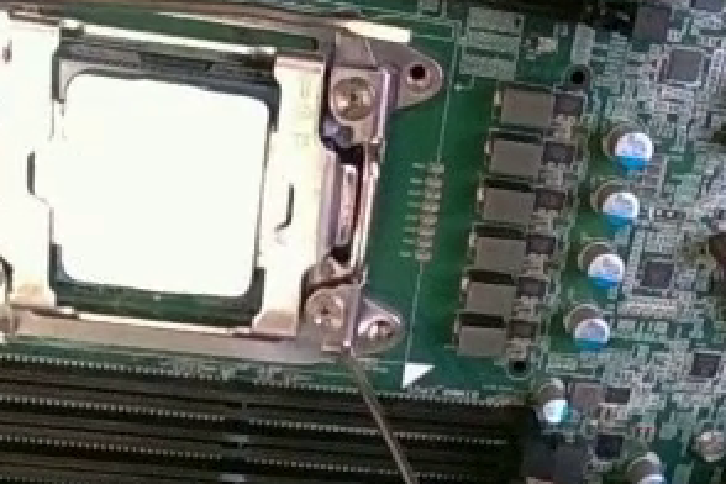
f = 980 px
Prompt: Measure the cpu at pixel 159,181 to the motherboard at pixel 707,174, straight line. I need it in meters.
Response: Estimated: 0.11 meters.

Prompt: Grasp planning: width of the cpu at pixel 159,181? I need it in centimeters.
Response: About 4 centimeters, judging by the image.

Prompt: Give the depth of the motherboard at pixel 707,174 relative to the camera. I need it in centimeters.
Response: The camera is 21 centimeters from the motherboard at pixel 707,174.

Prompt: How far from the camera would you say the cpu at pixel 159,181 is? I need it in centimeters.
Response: It's roughly 19 centimeters from the lens.

